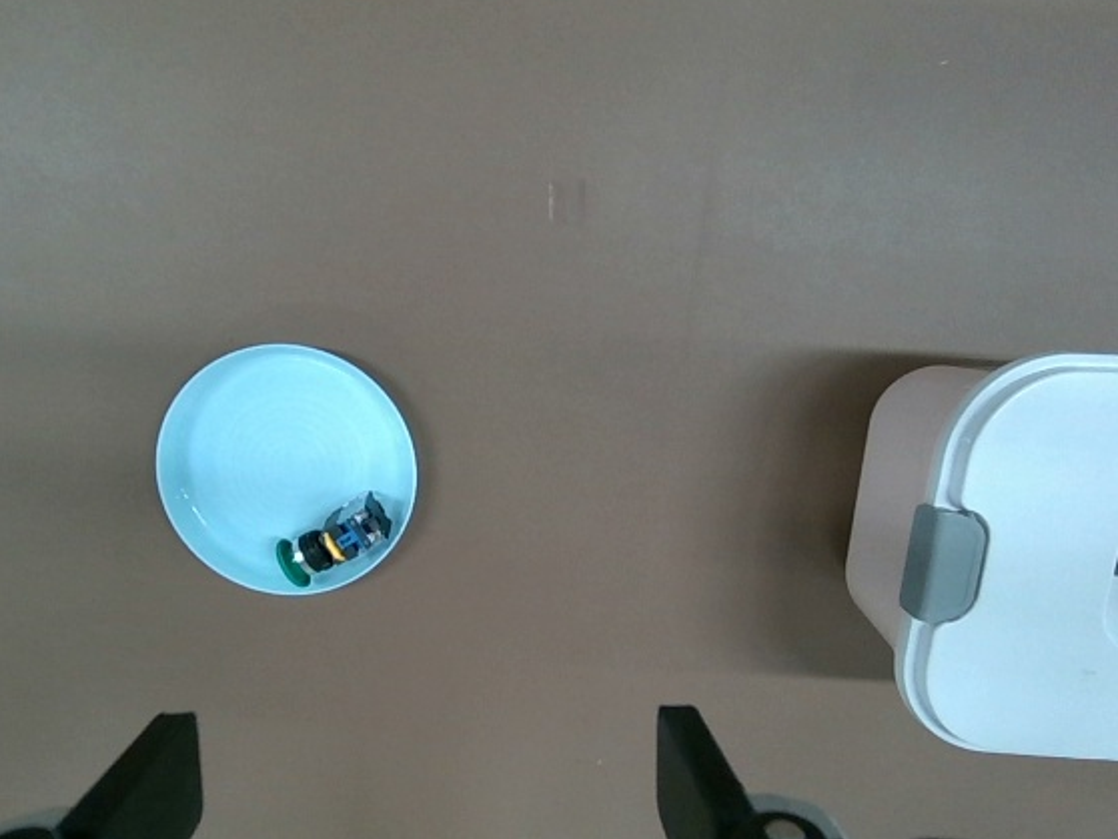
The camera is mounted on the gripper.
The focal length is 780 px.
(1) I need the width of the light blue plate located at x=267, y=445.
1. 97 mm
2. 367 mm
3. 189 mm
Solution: 3. 189 mm
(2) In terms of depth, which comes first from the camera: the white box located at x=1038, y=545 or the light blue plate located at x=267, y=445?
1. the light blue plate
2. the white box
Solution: 2. the white box
